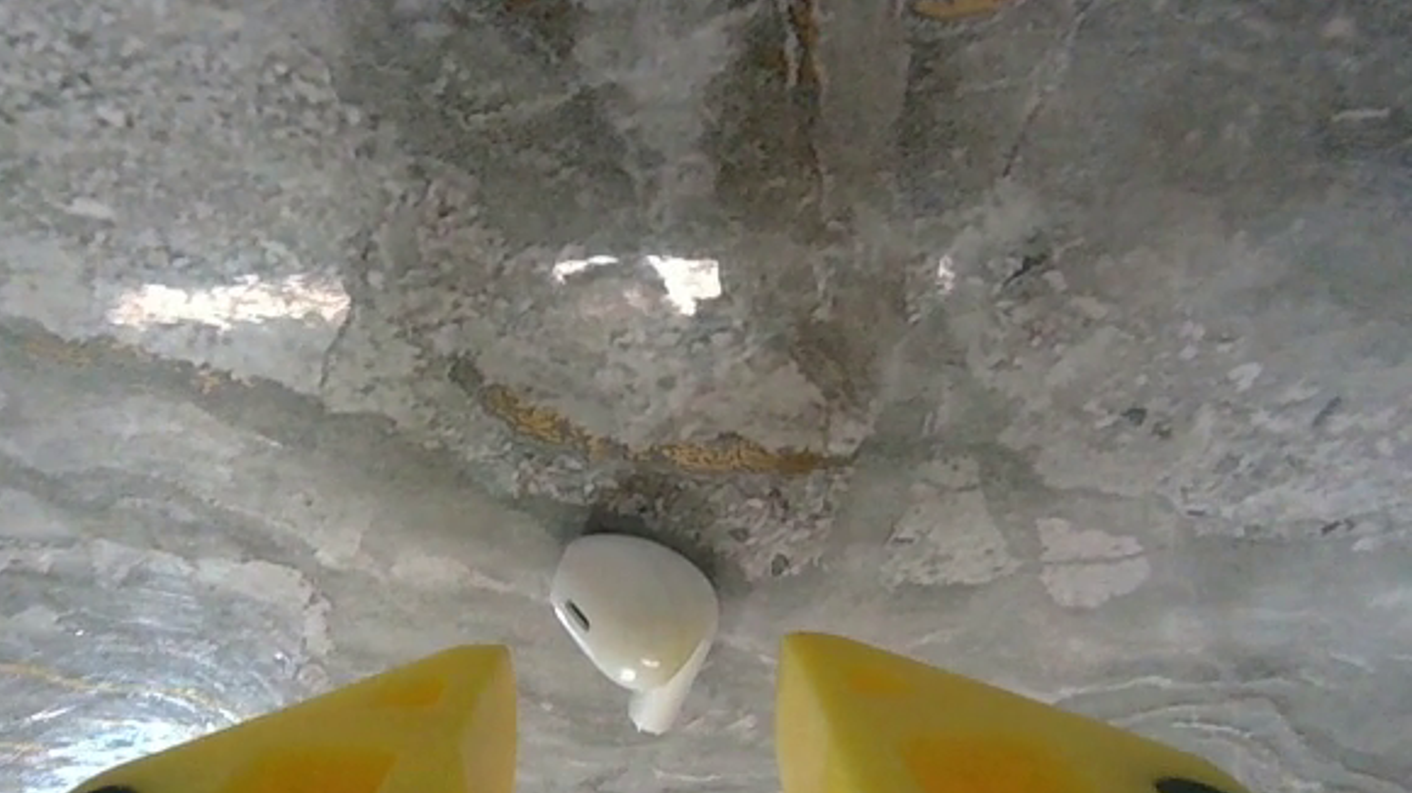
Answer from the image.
1. From the camera, how far is the white earbud seen at [636, 604] (metres)? Round it. Format: JSON
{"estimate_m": 0.10}
